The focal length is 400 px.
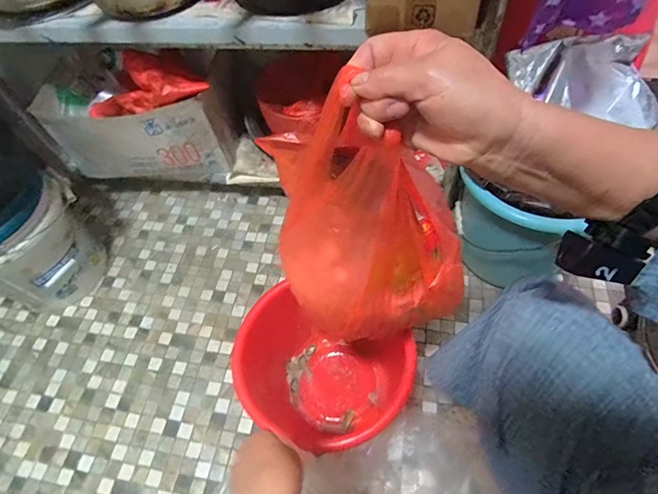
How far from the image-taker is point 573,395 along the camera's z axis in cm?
37.7

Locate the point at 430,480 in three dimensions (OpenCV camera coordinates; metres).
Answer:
(0.182, 0.418, 0.703)

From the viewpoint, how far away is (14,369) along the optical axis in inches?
34.81

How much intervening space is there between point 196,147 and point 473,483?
89.8cm

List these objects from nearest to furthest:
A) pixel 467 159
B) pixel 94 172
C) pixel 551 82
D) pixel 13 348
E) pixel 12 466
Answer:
pixel 467 159
pixel 551 82
pixel 12 466
pixel 13 348
pixel 94 172

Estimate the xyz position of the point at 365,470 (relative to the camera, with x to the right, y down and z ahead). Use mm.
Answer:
(67, 407, 714)

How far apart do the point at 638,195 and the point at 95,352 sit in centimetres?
100.4

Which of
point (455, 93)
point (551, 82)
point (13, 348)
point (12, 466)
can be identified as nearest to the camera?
point (455, 93)

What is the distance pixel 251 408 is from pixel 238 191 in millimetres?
650

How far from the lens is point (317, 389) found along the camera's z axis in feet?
2.645

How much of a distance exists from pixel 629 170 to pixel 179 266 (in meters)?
0.944

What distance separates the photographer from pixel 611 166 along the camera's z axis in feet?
0.848

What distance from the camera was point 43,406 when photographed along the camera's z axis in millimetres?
831

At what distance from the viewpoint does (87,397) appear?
841mm

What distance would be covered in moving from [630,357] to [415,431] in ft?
1.420

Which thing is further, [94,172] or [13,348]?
[94,172]

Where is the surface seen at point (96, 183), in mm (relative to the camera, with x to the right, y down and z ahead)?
(-663, -179, 1134)

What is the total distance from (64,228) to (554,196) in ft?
3.068

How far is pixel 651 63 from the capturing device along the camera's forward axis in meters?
1.195

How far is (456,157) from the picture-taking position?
0.266 metres

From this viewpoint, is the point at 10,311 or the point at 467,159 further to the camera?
the point at 10,311

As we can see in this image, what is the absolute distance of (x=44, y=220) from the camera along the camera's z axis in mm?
803

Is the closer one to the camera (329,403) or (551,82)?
(551,82)
